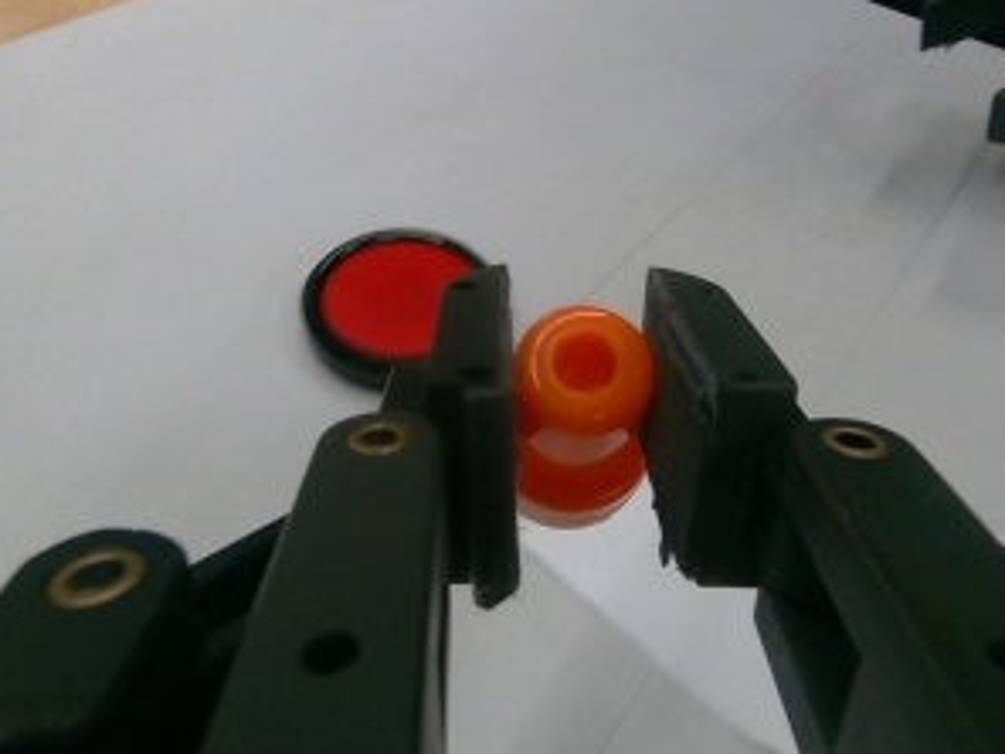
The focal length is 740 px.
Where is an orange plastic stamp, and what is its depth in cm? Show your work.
Position in the image: (582, 354)
Edge pixels: (585, 307), (585, 524)
Span in the image = 524 − 307 = 217 px
Actual span ≈ 3.2 cm
Distance from the camera = focal length × actual span / span in the image = 740 × 3.2 / 217 = 10.9 cm
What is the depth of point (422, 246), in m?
0.267
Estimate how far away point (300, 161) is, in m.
0.311
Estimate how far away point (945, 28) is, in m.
0.307
